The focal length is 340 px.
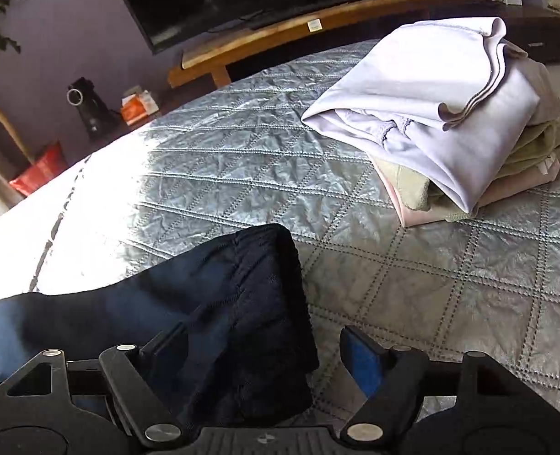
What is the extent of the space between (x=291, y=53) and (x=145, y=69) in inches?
24.62

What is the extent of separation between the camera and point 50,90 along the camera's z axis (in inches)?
43.33

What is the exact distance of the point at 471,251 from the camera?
181 millimetres

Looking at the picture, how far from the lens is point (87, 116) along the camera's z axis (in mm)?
1083

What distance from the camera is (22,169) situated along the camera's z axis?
1029 millimetres

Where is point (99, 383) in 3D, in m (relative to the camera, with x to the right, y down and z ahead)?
(-0.048, 0.040, 0.074)

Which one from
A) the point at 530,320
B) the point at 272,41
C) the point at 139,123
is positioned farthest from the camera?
the point at 139,123

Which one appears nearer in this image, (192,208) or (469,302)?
(469,302)

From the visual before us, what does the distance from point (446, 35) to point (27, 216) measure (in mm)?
642

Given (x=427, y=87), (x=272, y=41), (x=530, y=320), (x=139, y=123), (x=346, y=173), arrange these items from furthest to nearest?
(x=139, y=123) → (x=272, y=41) → (x=346, y=173) → (x=427, y=87) → (x=530, y=320)

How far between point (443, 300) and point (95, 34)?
1441 mm

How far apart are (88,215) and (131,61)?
1.082 metres

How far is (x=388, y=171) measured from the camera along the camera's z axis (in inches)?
8.62

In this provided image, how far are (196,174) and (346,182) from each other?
16.5 centimetres

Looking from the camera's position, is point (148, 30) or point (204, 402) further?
point (148, 30)

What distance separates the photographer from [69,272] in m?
0.303

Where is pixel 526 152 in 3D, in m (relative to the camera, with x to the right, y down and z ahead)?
(0.163, -0.052, 0.180)

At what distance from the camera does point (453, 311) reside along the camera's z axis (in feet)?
0.524

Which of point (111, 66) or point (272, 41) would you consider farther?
point (111, 66)

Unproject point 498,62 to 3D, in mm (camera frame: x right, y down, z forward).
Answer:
(128, -99, 154)

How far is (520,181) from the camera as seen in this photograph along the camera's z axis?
0.192m

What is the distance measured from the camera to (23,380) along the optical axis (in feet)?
0.199

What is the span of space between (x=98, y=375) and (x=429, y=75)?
238mm
